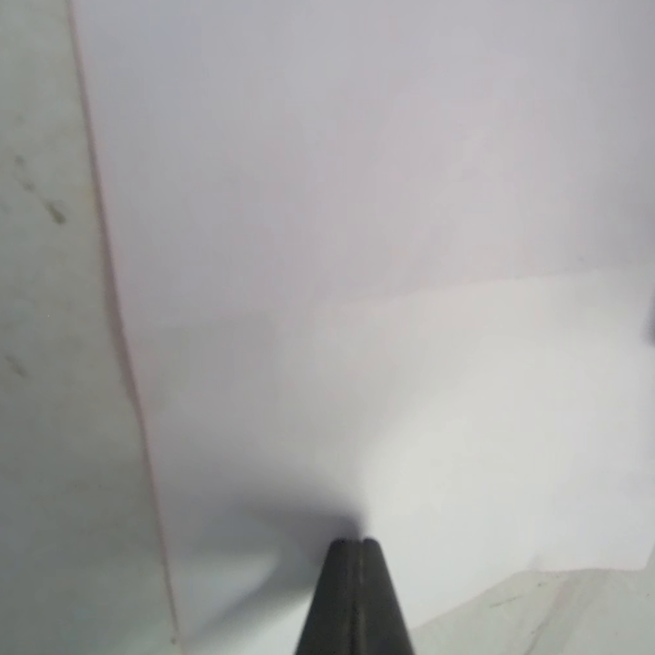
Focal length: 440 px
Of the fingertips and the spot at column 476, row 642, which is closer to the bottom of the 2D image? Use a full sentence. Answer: The spot at column 476, row 642 is nearer the bottom of the 2D image than the fingertips.
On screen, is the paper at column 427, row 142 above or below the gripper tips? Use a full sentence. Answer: The paper at column 427, row 142 appears above the gripper tips in the shot.
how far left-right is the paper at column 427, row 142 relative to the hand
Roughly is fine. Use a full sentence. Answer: The lateral offset of the paper at column 427, row 142 from the gripper fingertips is 1 cm to the right.
